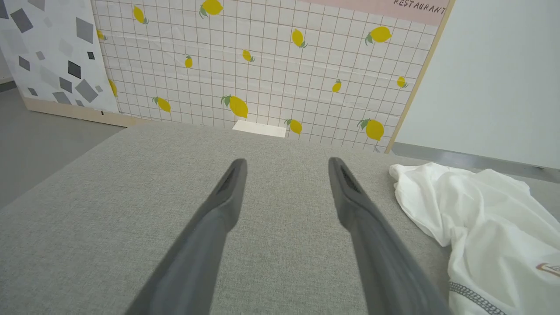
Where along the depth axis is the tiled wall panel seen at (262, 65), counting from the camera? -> 83.0 cm.
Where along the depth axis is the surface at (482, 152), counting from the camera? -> 112.5 cm.
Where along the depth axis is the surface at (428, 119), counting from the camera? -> 106.4 cm.
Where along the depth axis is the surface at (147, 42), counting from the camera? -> 82.5 cm.
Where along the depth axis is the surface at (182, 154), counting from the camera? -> 34.8 cm.
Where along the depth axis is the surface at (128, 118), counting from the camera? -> 102.2 cm.
